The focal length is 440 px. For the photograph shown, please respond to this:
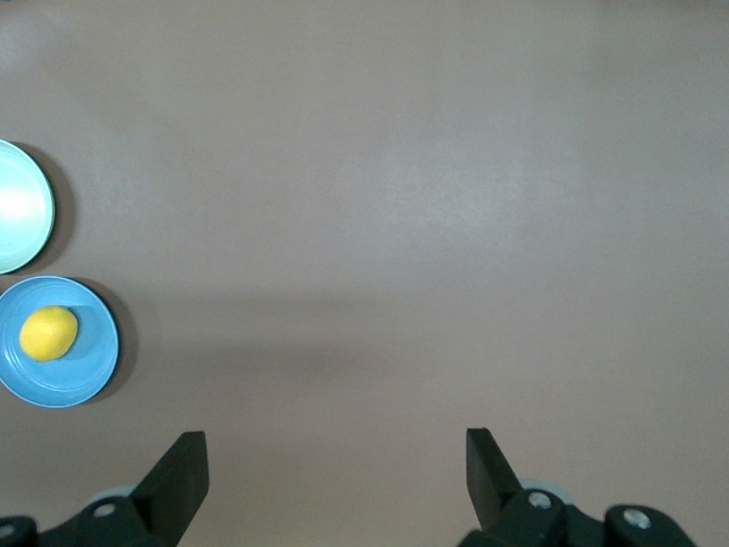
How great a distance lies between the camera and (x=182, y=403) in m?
0.679

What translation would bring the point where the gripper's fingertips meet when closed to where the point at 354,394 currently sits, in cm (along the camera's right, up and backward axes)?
(-0.8, -12.1, -50.1)

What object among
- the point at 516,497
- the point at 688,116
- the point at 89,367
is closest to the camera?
the point at 516,497

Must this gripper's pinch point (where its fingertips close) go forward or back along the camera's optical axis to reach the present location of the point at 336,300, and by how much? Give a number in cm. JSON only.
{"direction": "forward", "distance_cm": 49.1}

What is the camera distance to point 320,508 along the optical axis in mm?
682

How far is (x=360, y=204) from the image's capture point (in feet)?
2.107

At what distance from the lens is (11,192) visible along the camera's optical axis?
65.4cm

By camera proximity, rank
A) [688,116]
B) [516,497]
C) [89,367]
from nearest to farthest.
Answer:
1. [516,497]
2. [688,116]
3. [89,367]

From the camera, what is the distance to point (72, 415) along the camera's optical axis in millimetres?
689

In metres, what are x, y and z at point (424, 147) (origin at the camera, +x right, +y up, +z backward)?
(0.082, 0.183, -0.631)

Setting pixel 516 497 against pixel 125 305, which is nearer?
pixel 516 497

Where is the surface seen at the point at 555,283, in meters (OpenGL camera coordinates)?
(0.273, -0.011, -0.638)

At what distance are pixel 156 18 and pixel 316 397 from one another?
1.977ft

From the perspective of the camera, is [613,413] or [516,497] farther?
[613,413]

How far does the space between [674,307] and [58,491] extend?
990 mm

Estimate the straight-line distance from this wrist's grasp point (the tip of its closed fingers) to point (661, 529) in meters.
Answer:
0.102

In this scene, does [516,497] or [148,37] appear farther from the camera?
[148,37]

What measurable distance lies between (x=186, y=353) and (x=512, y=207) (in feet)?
1.748

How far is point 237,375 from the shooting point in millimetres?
671

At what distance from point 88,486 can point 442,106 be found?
80.2 centimetres

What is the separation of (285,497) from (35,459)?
405mm

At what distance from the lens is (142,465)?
690 mm

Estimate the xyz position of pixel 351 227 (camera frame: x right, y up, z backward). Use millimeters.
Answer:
(-23, 70, -645)

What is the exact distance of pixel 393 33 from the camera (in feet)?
2.035

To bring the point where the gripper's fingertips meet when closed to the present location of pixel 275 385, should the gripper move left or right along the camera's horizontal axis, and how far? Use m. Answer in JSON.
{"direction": "left", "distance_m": 0.129}

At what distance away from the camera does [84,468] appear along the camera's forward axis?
695mm

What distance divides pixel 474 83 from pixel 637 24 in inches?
9.26
